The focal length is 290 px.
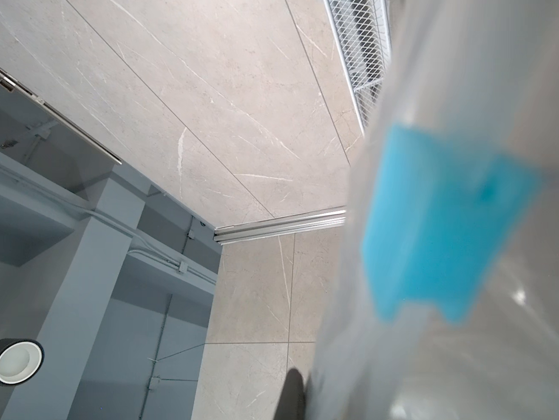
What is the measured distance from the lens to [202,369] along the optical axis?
70.1cm

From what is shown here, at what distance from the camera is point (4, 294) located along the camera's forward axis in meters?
1.619

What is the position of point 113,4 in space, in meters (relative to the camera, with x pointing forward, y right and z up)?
(0.391, -0.205, 0.240)

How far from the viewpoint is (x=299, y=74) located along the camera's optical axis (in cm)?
43.5

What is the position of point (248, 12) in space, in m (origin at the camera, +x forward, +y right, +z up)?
(0.374, -0.037, 0.231)

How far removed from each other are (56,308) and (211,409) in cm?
117.6

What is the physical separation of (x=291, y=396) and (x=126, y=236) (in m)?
1.947

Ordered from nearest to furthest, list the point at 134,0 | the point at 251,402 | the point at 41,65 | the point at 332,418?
the point at 332,418
the point at 134,0
the point at 41,65
the point at 251,402

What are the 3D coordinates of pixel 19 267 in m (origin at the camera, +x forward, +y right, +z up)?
(1.698, -1.393, -0.294)

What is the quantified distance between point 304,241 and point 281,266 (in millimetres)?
86

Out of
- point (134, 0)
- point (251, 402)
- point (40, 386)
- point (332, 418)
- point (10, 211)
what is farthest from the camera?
point (10, 211)

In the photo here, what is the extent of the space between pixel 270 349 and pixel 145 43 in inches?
23.25

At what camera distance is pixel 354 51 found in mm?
362

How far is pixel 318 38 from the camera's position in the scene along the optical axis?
385 millimetres

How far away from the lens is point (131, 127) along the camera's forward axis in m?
0.566

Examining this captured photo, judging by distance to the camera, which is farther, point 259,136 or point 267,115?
point 259,136

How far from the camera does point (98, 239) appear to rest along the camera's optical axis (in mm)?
1661

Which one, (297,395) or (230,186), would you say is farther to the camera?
(230,186)

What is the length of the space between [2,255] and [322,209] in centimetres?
186.9

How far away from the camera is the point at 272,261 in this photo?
2.516ft

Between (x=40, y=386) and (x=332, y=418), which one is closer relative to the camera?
(x=332, y=418)

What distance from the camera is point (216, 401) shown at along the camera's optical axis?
0.653 m

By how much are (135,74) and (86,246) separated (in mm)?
1420
